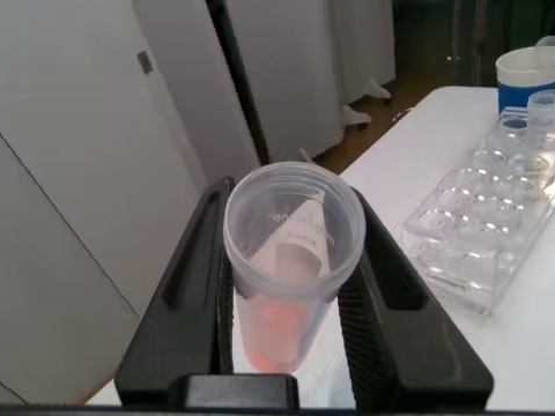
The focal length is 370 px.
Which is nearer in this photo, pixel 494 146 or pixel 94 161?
pixel 494 146

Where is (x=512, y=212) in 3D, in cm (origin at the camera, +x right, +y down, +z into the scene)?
(22.3, 0.4, 37.4)

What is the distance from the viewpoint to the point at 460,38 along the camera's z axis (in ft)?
5.856

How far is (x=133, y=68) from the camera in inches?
29.87

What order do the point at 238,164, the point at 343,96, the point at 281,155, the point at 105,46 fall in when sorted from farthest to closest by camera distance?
the point at 343,96
the point at 281,155
the point at 238,164
the point at 105,46

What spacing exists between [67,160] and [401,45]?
2.122m

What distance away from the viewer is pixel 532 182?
40.3cm

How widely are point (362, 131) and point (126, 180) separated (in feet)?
4.466

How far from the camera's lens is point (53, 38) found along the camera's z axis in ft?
2.325

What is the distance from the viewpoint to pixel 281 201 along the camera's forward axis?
4.13 inches

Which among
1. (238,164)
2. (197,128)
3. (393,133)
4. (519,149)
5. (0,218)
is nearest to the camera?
(519,149)

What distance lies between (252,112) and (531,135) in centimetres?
129.2

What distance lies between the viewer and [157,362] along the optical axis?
0.065 meters

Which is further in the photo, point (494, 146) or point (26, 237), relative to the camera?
point (26, 237)

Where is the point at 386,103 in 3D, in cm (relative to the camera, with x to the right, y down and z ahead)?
(59.7, -57.7, 211.7)

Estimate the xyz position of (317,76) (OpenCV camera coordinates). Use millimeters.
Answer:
(170, -571, 1645)

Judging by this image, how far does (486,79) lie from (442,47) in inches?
16.24

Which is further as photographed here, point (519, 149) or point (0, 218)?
point (0, 218)

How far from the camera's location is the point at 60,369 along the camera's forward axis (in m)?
1.088

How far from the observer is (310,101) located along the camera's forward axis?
5.515 ft

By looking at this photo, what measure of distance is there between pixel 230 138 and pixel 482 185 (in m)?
0.851

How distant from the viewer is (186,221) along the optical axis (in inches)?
39.50
